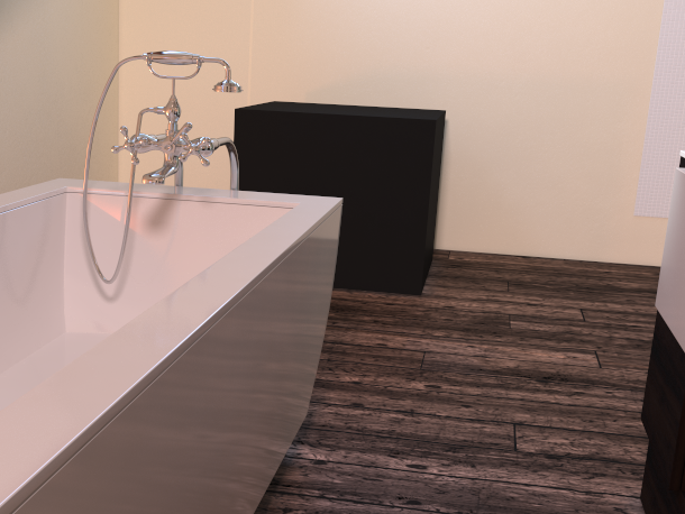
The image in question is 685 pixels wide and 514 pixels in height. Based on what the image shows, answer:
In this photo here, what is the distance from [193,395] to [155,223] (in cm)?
126

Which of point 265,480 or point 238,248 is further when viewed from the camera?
point 265,480

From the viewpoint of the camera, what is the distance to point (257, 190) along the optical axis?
172 inches

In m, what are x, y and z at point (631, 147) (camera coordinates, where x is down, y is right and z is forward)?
(-0.56, 1.48, 5.18)

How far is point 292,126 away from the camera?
4.29m

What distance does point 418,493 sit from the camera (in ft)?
7.90

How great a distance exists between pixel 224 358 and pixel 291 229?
0.66 meters

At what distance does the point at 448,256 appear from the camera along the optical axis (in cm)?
527

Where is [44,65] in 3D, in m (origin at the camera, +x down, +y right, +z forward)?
(-0.89, -1.38, 4.58)

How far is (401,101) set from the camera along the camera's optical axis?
17.4 feet

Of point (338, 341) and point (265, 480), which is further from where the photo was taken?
point (338, 341)

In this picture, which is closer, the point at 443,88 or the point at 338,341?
the point at 338,341

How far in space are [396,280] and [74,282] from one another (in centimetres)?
202

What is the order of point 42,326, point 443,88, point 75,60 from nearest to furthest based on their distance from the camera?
point 42,326 → point 75,60 → point 443,88

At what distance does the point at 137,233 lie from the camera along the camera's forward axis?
257cm

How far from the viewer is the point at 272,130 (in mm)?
4307

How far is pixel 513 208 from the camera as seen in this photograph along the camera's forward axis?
17.5 feet

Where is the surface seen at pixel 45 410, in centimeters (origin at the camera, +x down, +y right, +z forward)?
(16, -31, 102)

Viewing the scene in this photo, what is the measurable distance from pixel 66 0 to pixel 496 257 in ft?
8.31

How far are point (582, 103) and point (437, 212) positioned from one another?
0.93 m

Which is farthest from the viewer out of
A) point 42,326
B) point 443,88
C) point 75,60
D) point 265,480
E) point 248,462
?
point 443,88

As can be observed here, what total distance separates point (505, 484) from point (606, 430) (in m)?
0.54

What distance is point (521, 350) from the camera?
363 centimetres
